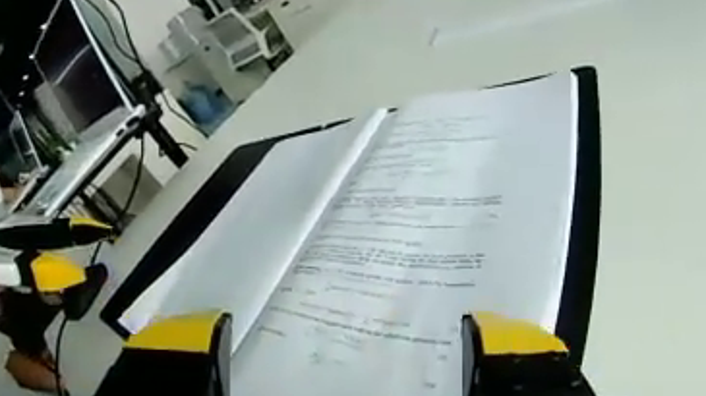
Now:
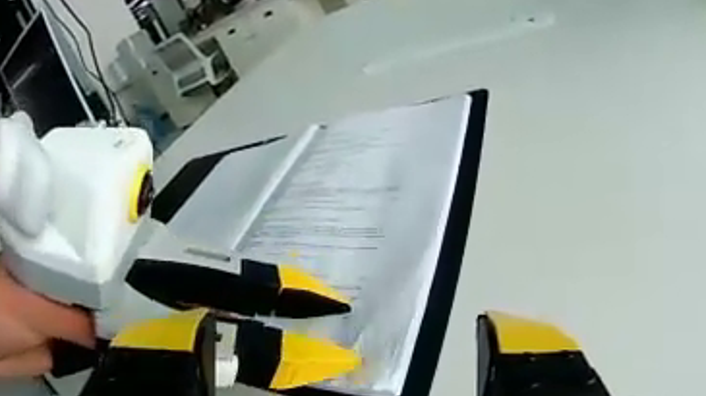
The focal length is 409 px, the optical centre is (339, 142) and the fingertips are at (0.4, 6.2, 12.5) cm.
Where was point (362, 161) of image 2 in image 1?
[449, 154]
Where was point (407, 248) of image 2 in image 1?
[521, 263]
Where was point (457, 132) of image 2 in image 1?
[567, 121]
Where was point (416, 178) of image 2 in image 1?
[523, 178]
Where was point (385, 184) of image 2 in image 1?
[483, 186]
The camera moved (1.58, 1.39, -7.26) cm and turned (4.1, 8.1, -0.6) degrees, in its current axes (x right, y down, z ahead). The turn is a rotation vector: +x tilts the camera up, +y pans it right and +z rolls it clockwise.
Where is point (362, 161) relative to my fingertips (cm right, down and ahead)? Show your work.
Match in image 1: (449, 154)
Lens distortion: small
Corrected for the turn = (449, 154) rotated by (-4.1, -8.1, 0.6) degrees = (389, 184)
Disparity in x = 389 - 362 = 27 px
Pixels from centre = 389 - 339 = 50 px
Depth = (focal length * move right - pixels from centre * move ahead) / disparity = (409 * 1.58 - 50 * (-7.26)) / 27 = (646.22 - (-363)) / 27 = 1009.22 / 27 = 37.4 cm
Right of the camera = (x - centre x) * depth / focal length = (362 - 339) * 37.4 / 409 = 2.1 cm
Down from the camera = (y - centre y) * depth / focal length = (161 - 142) * 37.4 / 409 = 1.7 cm
Offset = (right, down, depth) - fingertips = (2.1, 1.7, 37.4) - (0.4, 6.2, 12.5) = (1.7, -4.5, 24.9) cm
Would the fingertips close on that exact spot? no
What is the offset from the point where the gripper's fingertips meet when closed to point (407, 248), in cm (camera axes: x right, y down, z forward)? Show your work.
Match in image 1: (521, 263)
Lens distortion: too large to triangulate
Estimated depth: about 25.6 cm
Right of the camera: about 4.4 cm
Down from the camera: about 6.9 cm
Offset = (right, down, depth) - fingertips = (4.4, 6.9, 25.6) - (0.4, 6.2, 12.5) = (4.0, 0.7, 13.1) cm
Would the fingertips close on that exact spot? no
